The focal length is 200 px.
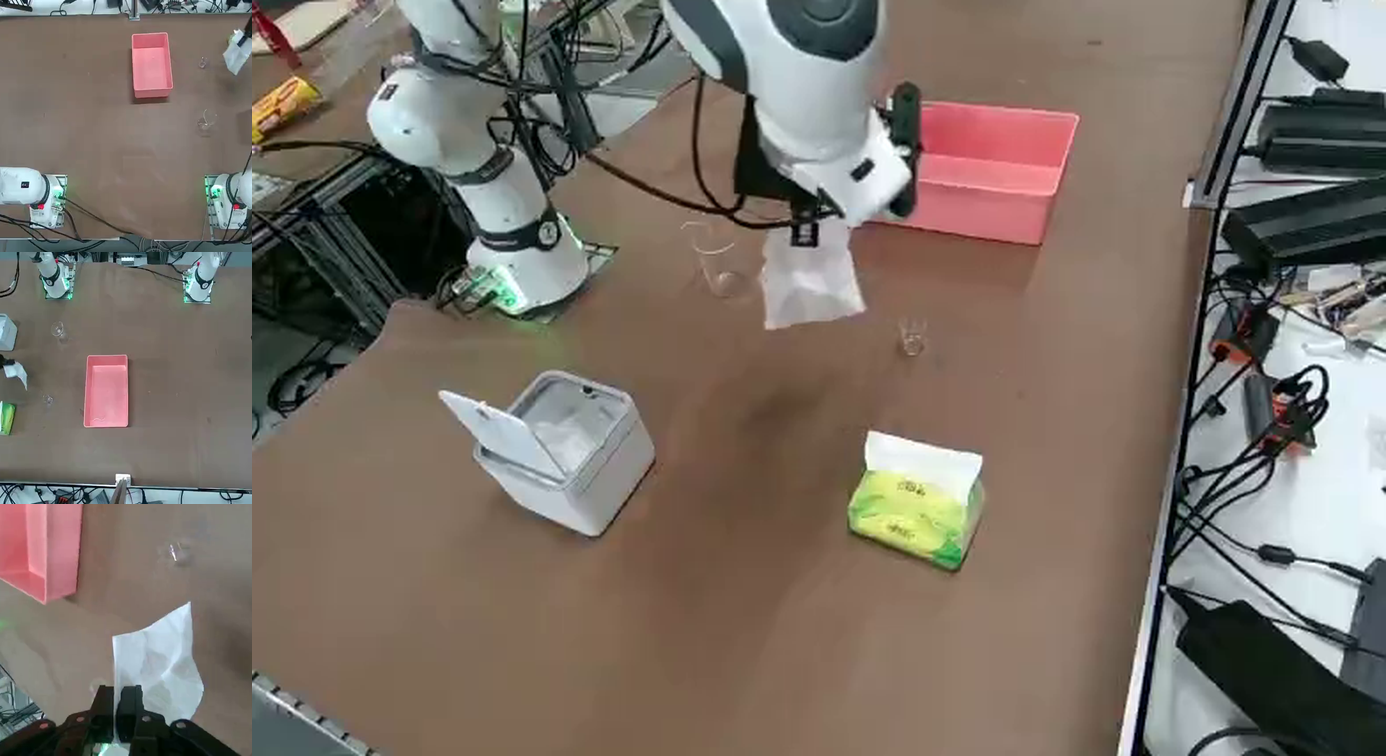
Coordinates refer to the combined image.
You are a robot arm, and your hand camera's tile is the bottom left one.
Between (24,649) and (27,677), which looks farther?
(27,677)

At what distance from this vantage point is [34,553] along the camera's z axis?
0.624 meters

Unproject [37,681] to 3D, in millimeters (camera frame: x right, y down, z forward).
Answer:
(-377, 219, 874)

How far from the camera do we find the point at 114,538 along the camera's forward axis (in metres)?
0.446

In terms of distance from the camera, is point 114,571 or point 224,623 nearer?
point 224,623

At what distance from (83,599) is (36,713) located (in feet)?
4.661

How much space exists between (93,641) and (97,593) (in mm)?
142

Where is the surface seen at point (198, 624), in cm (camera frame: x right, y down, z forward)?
(14.1, -1.0, 39.0)

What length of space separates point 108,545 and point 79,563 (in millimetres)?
107

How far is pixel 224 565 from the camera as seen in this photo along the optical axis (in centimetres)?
33.4

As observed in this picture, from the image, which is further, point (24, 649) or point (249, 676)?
point (24, 649)

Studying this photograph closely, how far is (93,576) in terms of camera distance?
0.515 metres

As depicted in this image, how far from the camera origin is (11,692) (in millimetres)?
3014

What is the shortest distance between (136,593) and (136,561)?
68 millimetres

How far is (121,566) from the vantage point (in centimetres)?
45.6

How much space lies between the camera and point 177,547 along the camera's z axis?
37.2 cm

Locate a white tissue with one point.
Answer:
(160, 662)

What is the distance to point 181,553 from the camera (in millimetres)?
370
